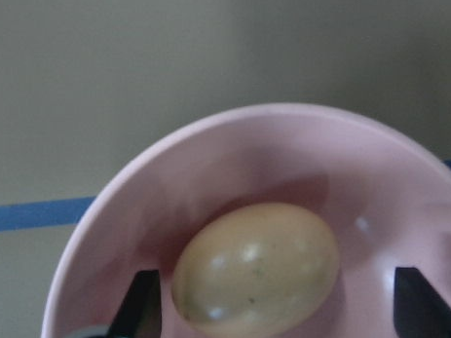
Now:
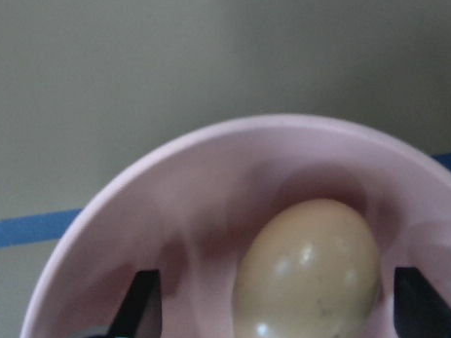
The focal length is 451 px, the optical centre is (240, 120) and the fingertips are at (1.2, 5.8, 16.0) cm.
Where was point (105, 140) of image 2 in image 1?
[111, 133]
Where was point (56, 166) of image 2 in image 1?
[63, 156]
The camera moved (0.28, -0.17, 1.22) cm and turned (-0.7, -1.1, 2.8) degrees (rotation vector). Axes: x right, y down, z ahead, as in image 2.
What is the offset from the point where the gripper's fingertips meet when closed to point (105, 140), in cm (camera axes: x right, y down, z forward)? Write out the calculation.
Same point in image 1: (111, 133)
Lens distortion: small
Without the rotation = (111, 133) rotated by (0.7, 1.1, -2.8) degrees = (121, 133)
Parallax in x = 121 − 105 = 16 px
Pixels from centre = 121 − 240 = -119 px
Depth = (focal length × move right − pixels from centre × move ahead) / parallax = (451 × 0.28 − (-119) × 1.22) / 16 = (126.28 − (-145.18)) / 16 = 271.46 / 16 = 17.0 cm
Right of the camera = (x − centre x) × depth / focal length = (105 − 240) × 17.0 / 451 = -5.1 cm
Down from the camera = (y − centre y) × depth / focal length = (140 − 120) × 17.0 / 451 = 0.8 cm
From the fingertips = (right, down, depth) − fingertips = (-5.1, 0.8, 17.0) − (1.2, 5.8, 16.0) = (-6.3, -5.0, 1.0) cm
Between the fingers? no
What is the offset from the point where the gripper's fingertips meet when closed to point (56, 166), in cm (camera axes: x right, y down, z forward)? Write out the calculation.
Same point in image 1: (63, 156)
Lens distortion: small
Without the rotation = (63, 156) rotated by (0.7, 1.1, -2.8) degrees = (75, 159)
Parallax in x = 75 − 56 = 19 px
Pixels from centre = 75 − 240 = -165 px
Depth = (focal length × move right − pixels from centre × move ahead) / parallax = (451 × 0.28 − (-165) × 1.22) / 19 = (126.28 − (-201.3)) / 19 = 327.58 / 19 = 17.2 cm
Right of the camera = (x − centre x) × depth / focal length = (56 − 240) × 17.2 / 451 = -7.0 cm
Down from the camera = (y − centre y) × depth / focal length = (166 − 120) × 17.2 / 451 = 1.8 cm
From the fingertips = (right, down, depth) − fingertips = (-7.0, 1.8, 17.2) − (1.2, 5.8, 16.0) = (-8.2, -4.0, 1.2) cm
Between the fingers? no
